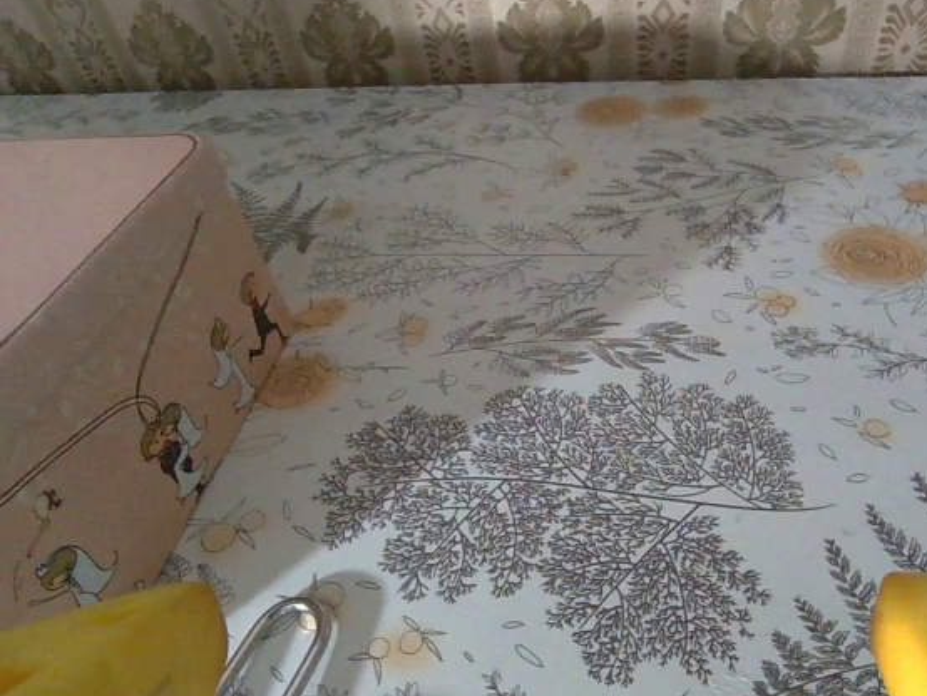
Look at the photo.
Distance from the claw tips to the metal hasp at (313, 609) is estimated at 12.1 centimeters.
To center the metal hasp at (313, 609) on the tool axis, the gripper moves 6.6 centimeters left and 7.3 centimeters down.
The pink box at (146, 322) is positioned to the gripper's left.
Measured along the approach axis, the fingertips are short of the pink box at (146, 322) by 11.2 centimeters.
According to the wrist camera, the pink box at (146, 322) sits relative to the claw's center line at 0.1 centimeters up.
